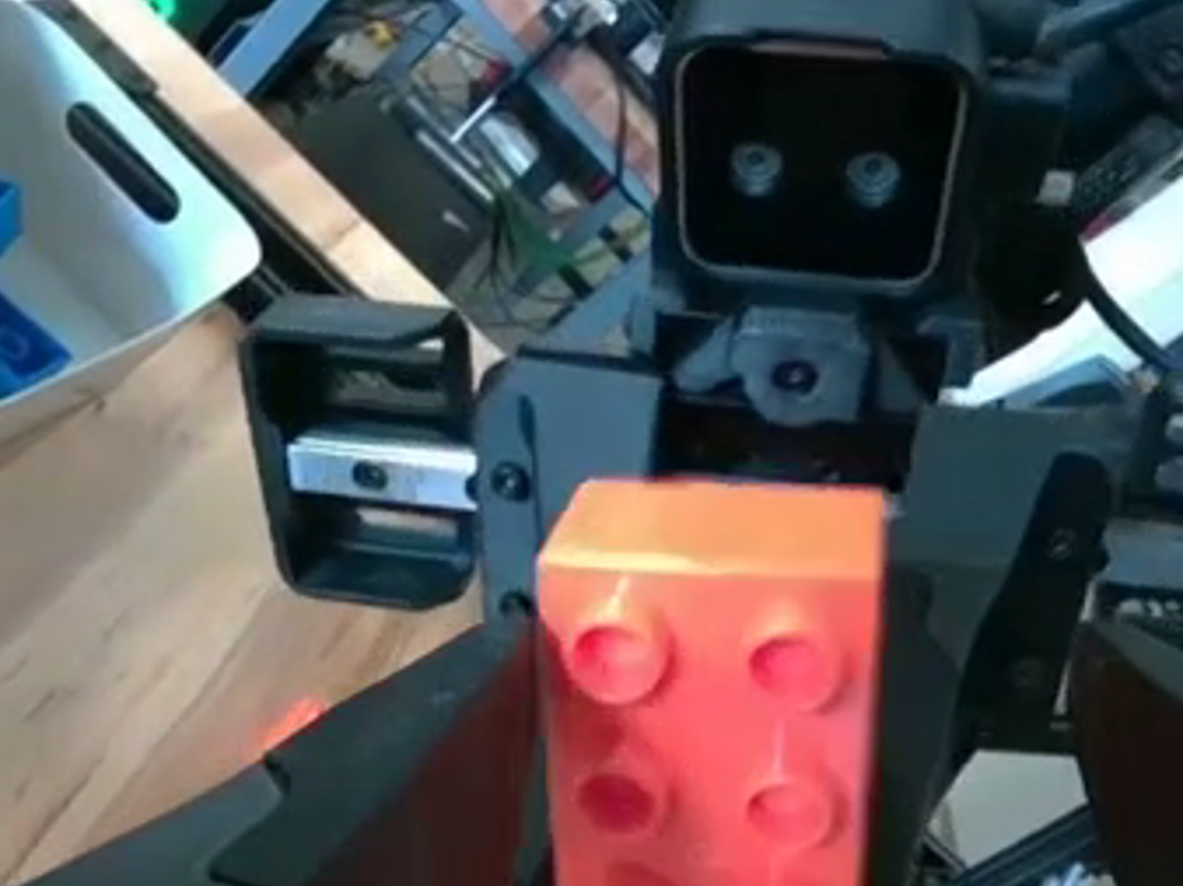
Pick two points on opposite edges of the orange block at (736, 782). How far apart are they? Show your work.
True size ≈ 3.3 cm
Endpoints: (550, 776), (865, 787)
Size in pixels = sqrt((865 - 550)^2 + (787 - 776)^2) = 315 px
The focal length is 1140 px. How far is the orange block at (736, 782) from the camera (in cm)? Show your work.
Depth = focal length * true size / size in pixels = 1140 * 3.3 / 315 = 11.9 cm
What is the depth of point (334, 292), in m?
0.607
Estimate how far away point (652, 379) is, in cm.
18.6
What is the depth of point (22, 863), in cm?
32.5
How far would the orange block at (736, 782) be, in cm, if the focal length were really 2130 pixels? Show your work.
Depth = focal length * true size / size in pixels = 2130 * 3.3 / 315 = 22.3 cm
